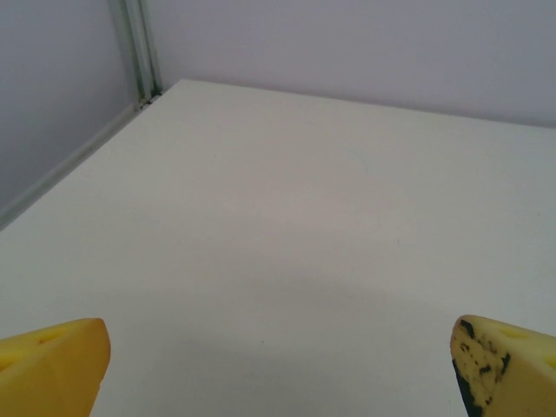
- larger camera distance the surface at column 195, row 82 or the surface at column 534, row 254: the surface at column 195, row 82
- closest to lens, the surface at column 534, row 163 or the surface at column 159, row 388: the surface at column 159, row 388
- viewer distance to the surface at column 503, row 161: 34.6 centimetres
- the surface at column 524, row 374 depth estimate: 6.6 centimetres
